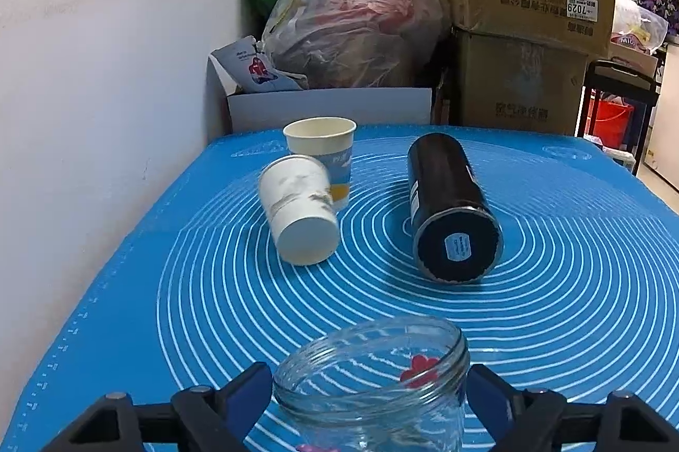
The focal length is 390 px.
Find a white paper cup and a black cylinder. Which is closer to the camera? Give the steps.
White paper cup: pixel (293, 186), depth ~ 29.4 cm
Black cylinder: pixel (455, 234), depth ~ 26.5 cm
Comparison: 26.5 < 29.4
Closer to the camera: black cylinder
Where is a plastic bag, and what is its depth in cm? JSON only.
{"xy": [365, 28], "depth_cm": 57.9}
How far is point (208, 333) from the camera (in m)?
0.249
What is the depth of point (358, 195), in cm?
40.8
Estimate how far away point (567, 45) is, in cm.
49.6
